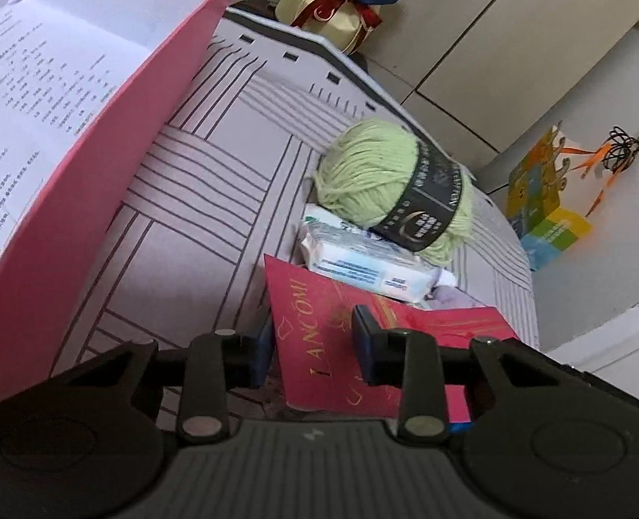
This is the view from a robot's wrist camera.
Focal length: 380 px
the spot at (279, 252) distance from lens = 24.1 centimeters
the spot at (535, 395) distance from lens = 6.6 centimeters
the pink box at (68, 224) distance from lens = 9.6 centimeters
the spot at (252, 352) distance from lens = 10.8 centimeters
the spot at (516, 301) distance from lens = 38.5 centimeters
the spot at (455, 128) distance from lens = 100.5 centimeters
